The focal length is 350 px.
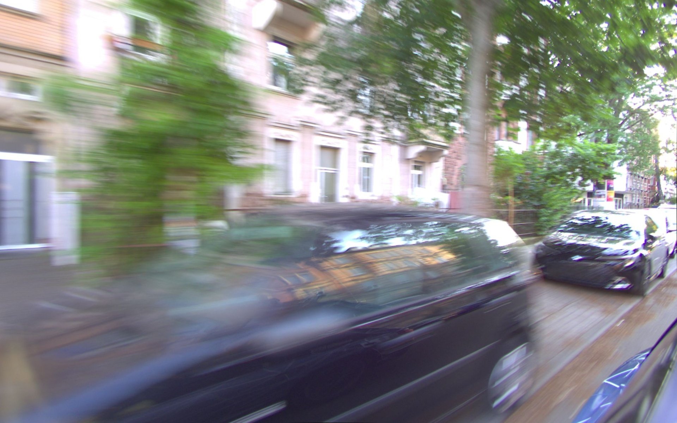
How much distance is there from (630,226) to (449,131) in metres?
4.65

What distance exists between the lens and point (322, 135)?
13.7 meters

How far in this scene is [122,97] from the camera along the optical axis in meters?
3.70

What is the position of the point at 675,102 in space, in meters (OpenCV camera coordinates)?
(21.47, -6.36, 22.03)

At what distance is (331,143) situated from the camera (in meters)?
14.0

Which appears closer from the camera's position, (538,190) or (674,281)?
(674,281)

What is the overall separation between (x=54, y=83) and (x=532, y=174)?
1604cm

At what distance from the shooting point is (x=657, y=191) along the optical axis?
61927 mm

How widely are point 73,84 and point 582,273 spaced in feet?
25.3

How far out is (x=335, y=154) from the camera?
48.2ft

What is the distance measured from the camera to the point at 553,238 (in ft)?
21.9

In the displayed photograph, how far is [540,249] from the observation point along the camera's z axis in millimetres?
6747

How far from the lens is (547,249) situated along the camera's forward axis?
6.72 metres

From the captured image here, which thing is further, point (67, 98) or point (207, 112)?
point (207, 112)

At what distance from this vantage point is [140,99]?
386cm

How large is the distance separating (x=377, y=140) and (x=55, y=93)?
532 inches

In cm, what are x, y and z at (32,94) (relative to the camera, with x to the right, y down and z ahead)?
(-240, -86, 278)

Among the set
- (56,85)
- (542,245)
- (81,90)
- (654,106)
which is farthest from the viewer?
(654,106)

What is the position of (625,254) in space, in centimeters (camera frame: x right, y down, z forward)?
(486, 76, 584)

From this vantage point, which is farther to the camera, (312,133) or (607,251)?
(312,133)

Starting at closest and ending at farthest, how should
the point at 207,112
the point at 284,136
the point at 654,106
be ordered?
1. the point at 207,112
2. the point at 284,136
3. the point at 654,106

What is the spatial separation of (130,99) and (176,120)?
2.99 ft

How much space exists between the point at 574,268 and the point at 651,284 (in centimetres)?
192
